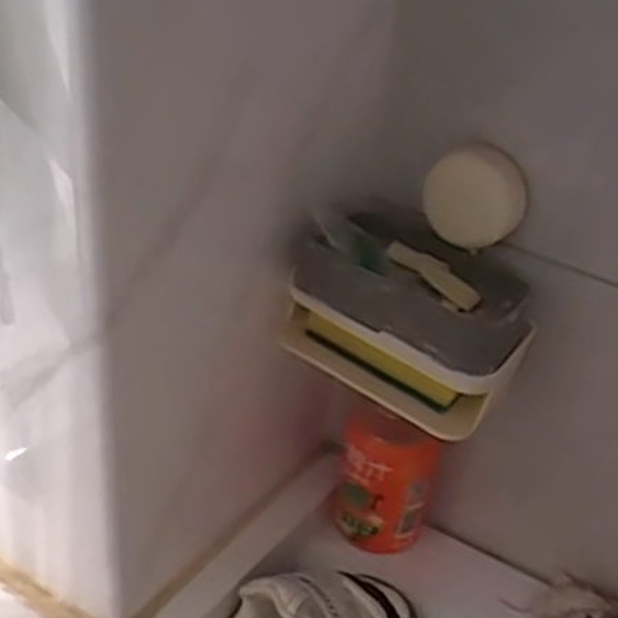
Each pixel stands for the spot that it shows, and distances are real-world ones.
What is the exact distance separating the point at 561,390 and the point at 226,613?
0.26 meters

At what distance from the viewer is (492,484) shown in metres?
0.64

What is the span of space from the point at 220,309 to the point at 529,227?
0.633 feet

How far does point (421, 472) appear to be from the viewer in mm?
595

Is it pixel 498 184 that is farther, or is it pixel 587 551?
pixel 587 551

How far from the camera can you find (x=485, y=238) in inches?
21.43

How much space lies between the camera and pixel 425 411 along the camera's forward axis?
0.52 m

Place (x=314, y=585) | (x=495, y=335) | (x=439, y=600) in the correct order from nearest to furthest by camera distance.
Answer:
(x=495, y=335)
(x=314, y=585)
(x=439, y=600)

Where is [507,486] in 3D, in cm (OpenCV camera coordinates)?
(14.1, 12.6, 63.3)

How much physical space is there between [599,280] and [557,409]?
10.8 cm

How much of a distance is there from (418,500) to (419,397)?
114 mm

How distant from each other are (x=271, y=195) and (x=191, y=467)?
0.24 meters

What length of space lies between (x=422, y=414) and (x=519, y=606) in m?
0.18

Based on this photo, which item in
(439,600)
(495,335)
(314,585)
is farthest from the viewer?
(439,600)

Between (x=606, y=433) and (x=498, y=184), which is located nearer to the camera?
(x=498, y=184)

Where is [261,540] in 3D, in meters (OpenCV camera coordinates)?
(-0.035, 0.171, 0.659)

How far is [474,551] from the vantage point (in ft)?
2.12

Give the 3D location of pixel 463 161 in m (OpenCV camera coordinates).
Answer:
(0.087, -0.082, 0.523)

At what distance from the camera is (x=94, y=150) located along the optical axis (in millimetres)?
387

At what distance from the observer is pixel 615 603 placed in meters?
0.59

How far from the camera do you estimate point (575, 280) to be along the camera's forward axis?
53.0 cm

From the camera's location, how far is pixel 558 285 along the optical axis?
53.9 centimetres

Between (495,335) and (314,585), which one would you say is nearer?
(495,335)
